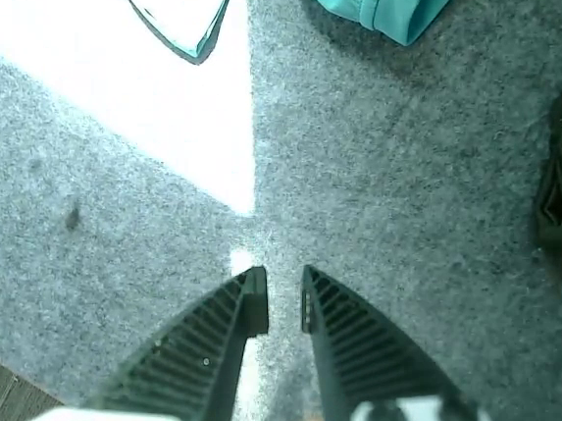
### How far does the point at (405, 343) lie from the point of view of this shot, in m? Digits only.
0.099

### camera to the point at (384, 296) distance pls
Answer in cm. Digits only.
24.6

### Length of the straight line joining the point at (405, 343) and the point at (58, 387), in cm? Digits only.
25.0

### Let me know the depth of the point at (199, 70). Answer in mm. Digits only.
251

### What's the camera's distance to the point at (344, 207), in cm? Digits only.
24.6

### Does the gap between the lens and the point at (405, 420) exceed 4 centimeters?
yep

